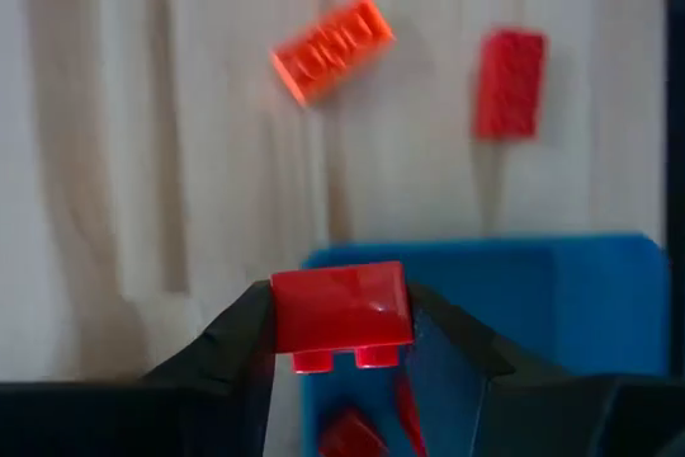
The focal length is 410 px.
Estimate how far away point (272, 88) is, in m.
0.253
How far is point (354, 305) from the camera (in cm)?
9.4
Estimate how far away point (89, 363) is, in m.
0.261
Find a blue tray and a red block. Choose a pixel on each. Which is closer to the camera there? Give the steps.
Blue tray: at (565, 305), depth ≈ 27.0 cm
Red block: at (343, 311), depth ≈ 9.3 cm
Depths: 9.3 < 27.0
Closer: red block
